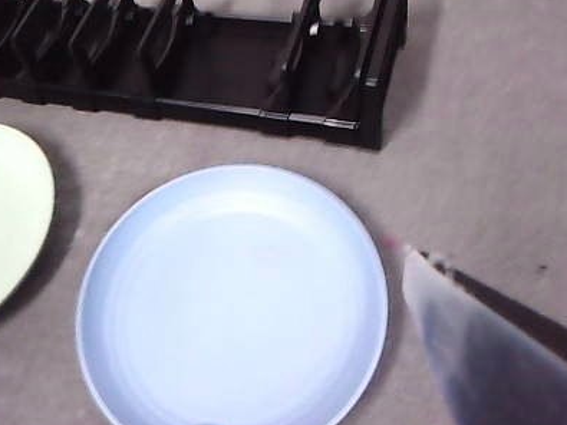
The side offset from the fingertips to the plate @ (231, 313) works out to 2.2 cm right.
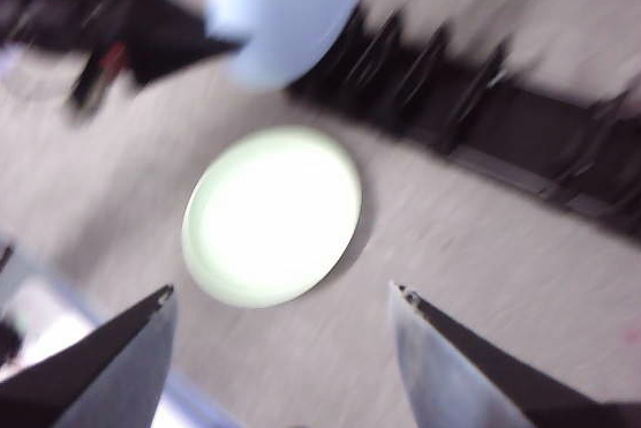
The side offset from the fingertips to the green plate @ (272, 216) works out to 2.1 cm left.
